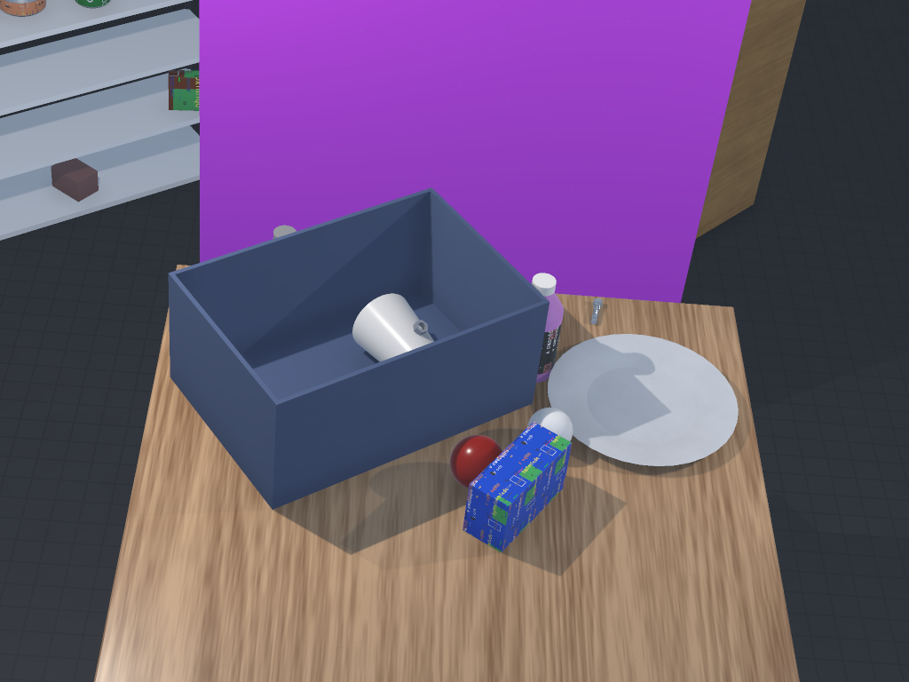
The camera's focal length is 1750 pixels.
Question: which is deeper the ball at pixel (472, 457) or pixel (558, 44)
a: pixel (558, 44)
b: the ball at pixel (472, 457)
Answer: a

Question: which is deeper pixel (771, 253) or the plate at pixel (644, 400)
a: the plate at pixel (644, 400)
b: pixel (771, 253)
Answer: b

Question: How far is the ball at pixel (472, 457) located from the box at pixel (517, 487)?
a: 0.3 ft
b: 0.4 ft
Answer: a

Question: How far does the camera sit from the box at pixel (517, 487)?
a: 6.6 ft
b: 1.7 ft
c: 3.4 ft
d: 12.9 ft
Answer: a

Question: I'm wondering how far the cup at pixel (388, 328) is from the plate at pixel (644, 400).
a: 0.4 ft
b: 0.2 ft
c: 0.6 ft
d: 1.1 ft
Answer: d

Question: At what distance from the camera does the cup at pixel (388, 328) appear?
a: 4.5 ft
b: 7.2 ft
Answer: b

